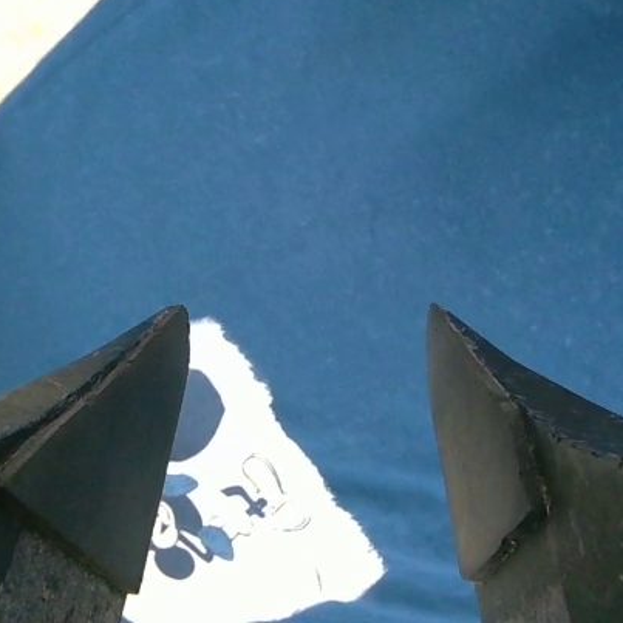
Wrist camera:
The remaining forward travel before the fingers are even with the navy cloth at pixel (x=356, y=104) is 12 cm.
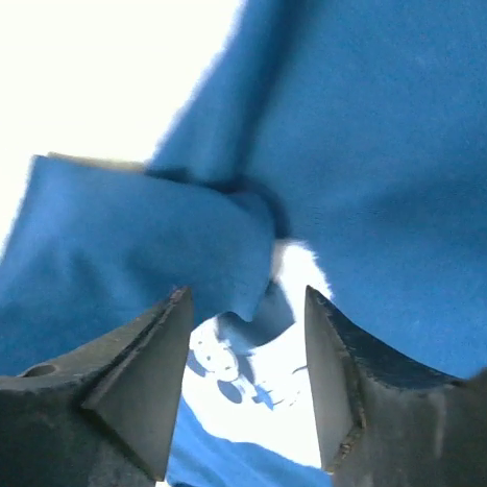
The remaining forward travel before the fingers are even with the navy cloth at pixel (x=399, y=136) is 4 cm.
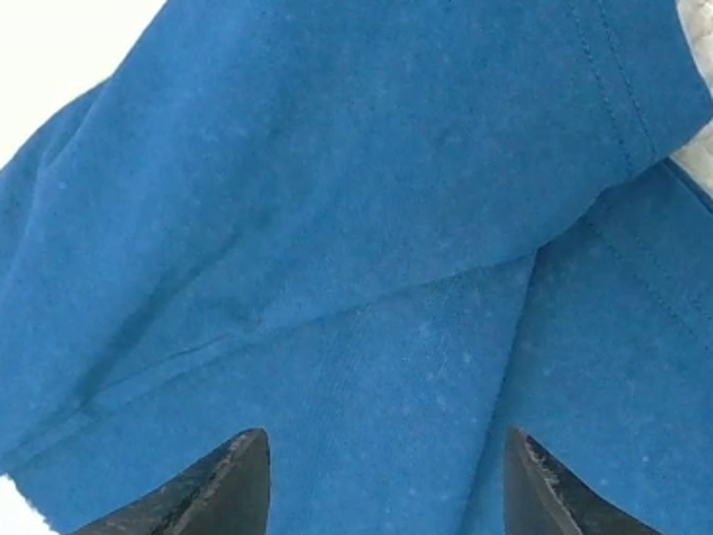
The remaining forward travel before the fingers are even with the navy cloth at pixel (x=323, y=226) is 9 cm.
